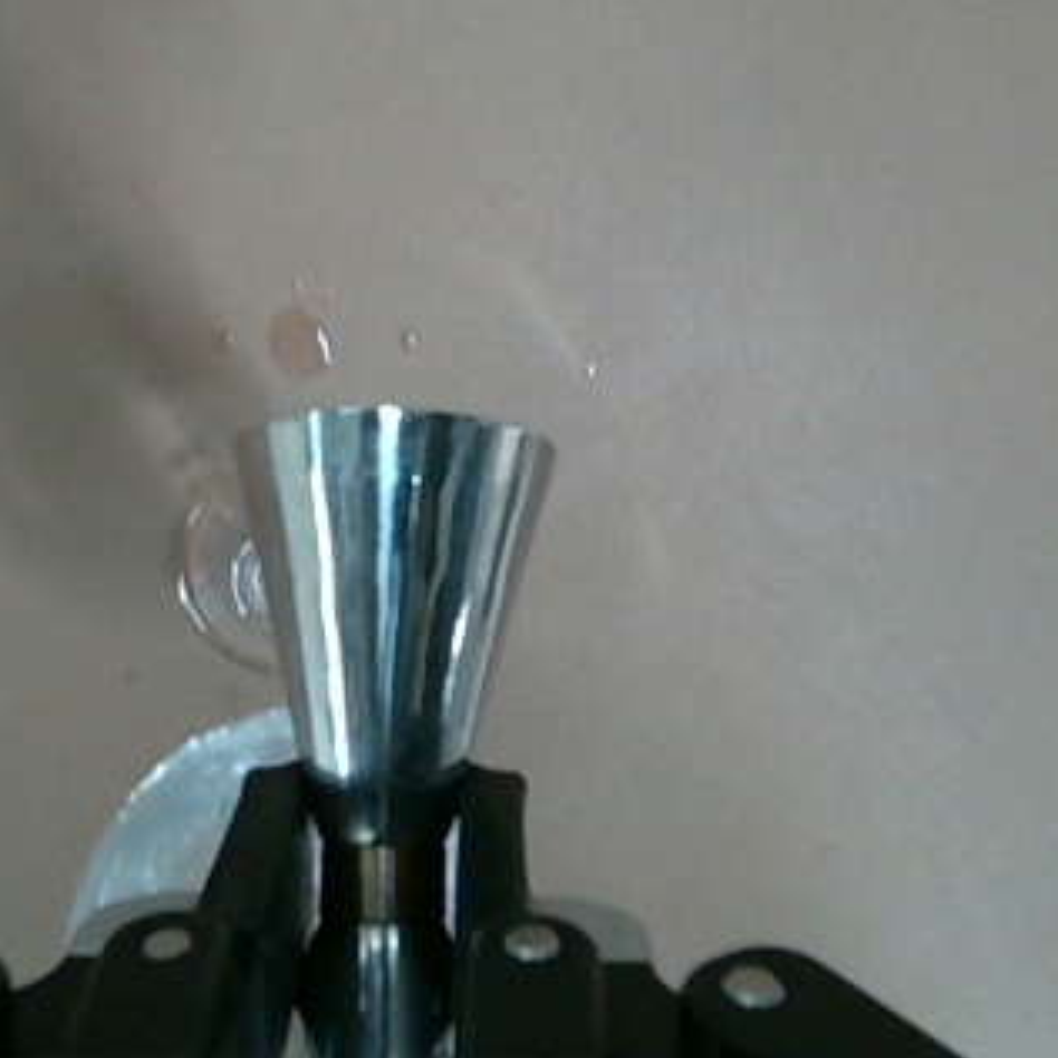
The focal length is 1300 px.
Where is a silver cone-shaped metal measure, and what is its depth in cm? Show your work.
Location: (390, 510)
Edge pixels: (384, 407), (459, 764)
Span in the image = sqrt((459 - 384)^2 + (764 - 407)^2) = 365 px
Actual span ≈ 4.2 cm
Depth = focal length * actual span / span in the image = 1300 * 4.2 / 365 = 15.0 cm
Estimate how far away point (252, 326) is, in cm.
32.6
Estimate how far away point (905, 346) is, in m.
0.346
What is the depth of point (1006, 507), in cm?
36.8
